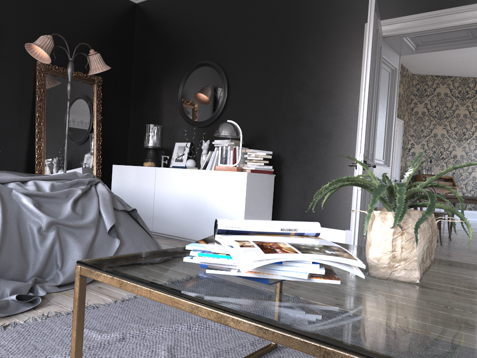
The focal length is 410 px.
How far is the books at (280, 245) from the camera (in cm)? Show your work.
Edges: (215, 239), (347, 250)
True size ≈ 35.1 cm
Size in pixels = √((347 - 215)² + (250 - 239)²) = 132 px
Depth = focal length × true size / size in pixels = 410 × 35.1 / 132 = 109.0 cm
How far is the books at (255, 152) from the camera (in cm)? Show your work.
Edges: (241, 150), (272, 153)
True size ≈ 36.4 cm
Size in pixels = √((272 - 241)² + (153 - 150)²) = 31 px
Depth = focal length × true size / size in pixels = 410 × 36.4 / 31 = 481.4 cm
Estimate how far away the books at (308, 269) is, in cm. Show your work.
Edges: (185, 260), (324, 269)
True size ≈ 37.7 cm
Size in pixels = √((324 - 185)² + (269 - 260)²) = 139 px
Depth = focal length × true size / size in pixels = 410 × 37.7 / 139 = 111.2 cm
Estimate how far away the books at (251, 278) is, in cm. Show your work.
Edges: (199, 265), (280, 281)
True size ≈ 22.8 cm
Size in pixels = √((280 - 199)² + (281 - 265)²) = 83 px
Depth = focal length × true size / size in pixels = 410 × 22.8 / 83 = 112.6 cm
